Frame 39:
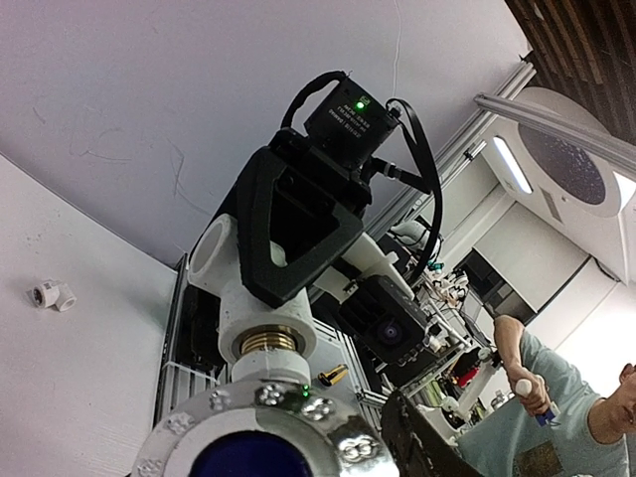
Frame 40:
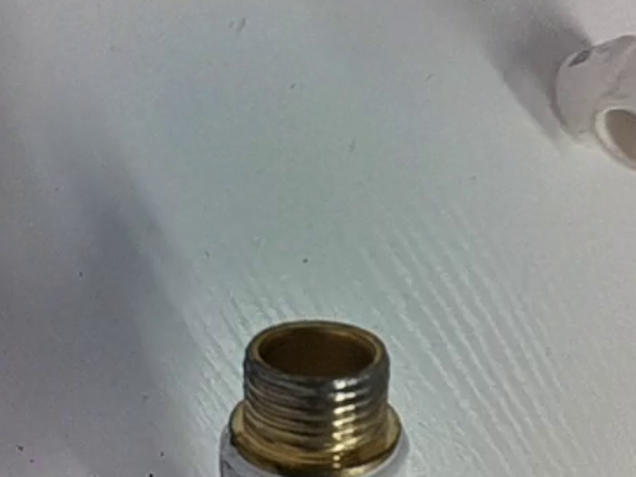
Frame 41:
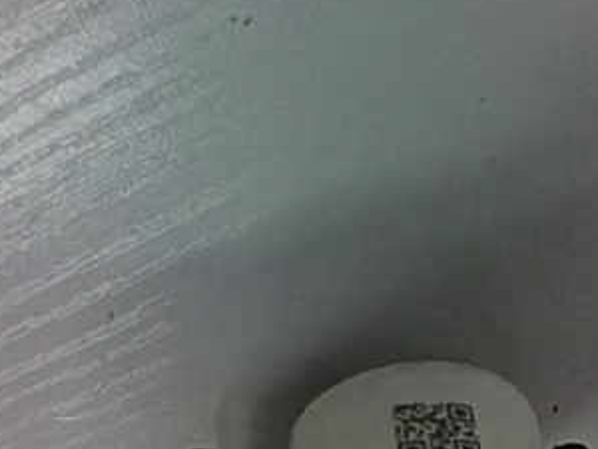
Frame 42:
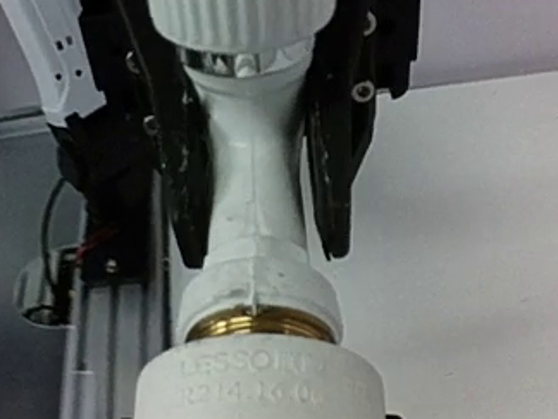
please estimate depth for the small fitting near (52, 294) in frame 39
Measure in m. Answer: The camera is 0.383 m from the small fitting near (52, 294) in frame 39.
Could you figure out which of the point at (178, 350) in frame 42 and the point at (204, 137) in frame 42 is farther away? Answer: The point at (204, 137) in frame 42 is more distant.
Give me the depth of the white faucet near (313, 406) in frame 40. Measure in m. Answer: The depth is 0.072 m.
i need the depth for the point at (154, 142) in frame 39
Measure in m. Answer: It's 0.597 m away.
